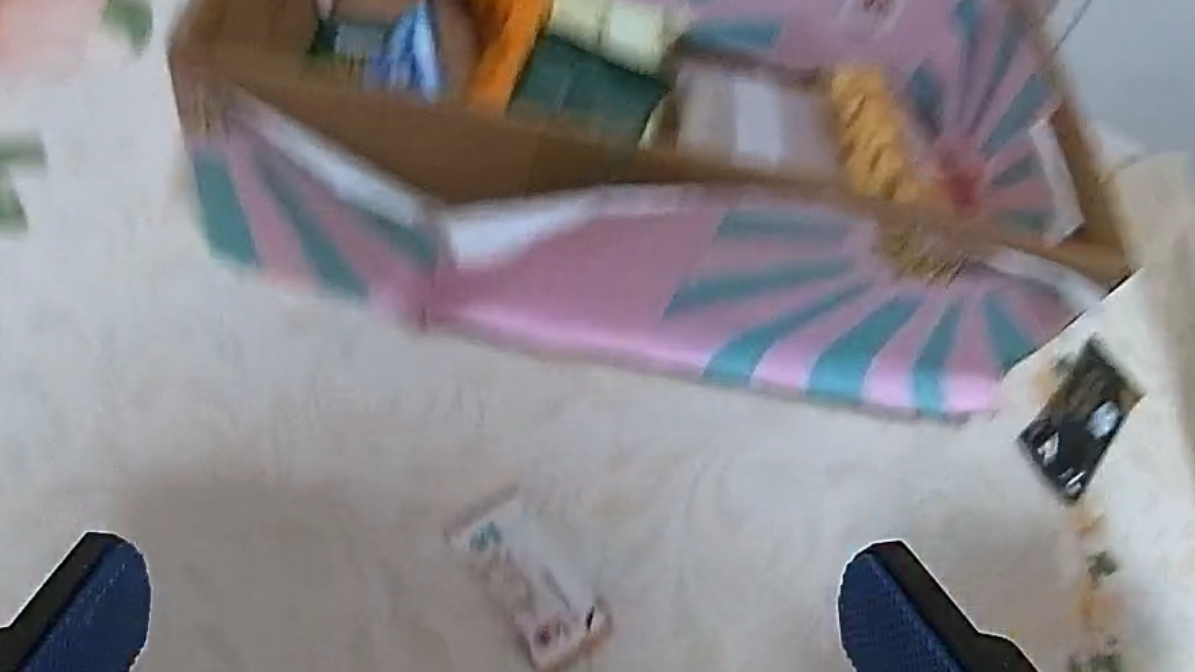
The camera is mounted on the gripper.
Operator: With col = int(2 * x / width), which index would the black snack bar get, column 0 or column 1?
A. column 1
B. column 0
Robot: A.
Operator: Suppose the frame were flipped horizontally; would the black snack bar then be rightward of the small white snack packet at (532, 602)?
A. no
B. yes
Robot: A.
Operator: If this photo were flipped upside down, would the black snack bar appear above the small white snack packet at (532, 602)?
A. yes
B. no
Robot: B.
Operator: Trimming the picture strip by strip from its top, does the small white snack packet at (532, 602) survive longer than the black snack bar?
A. yes
B. no
Robot: A.
